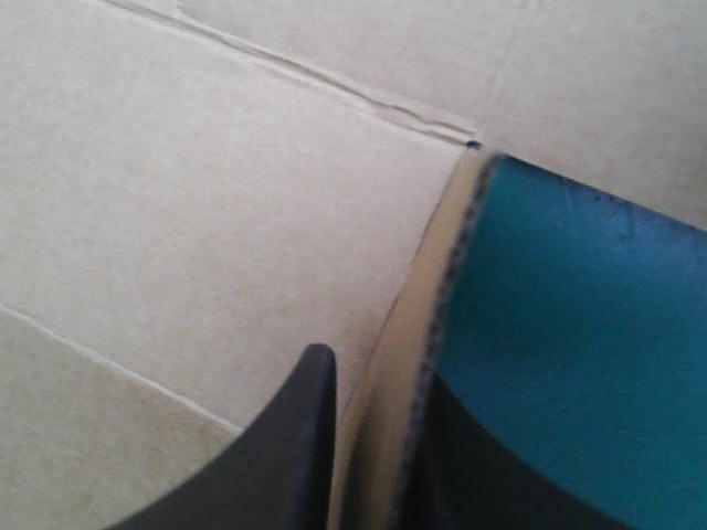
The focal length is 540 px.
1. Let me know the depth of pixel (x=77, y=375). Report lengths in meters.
0.192 meters, roughly.
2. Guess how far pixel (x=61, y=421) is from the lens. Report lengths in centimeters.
Its depth is about 19.9 centimeters.
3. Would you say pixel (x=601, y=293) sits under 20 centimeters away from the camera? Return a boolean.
true
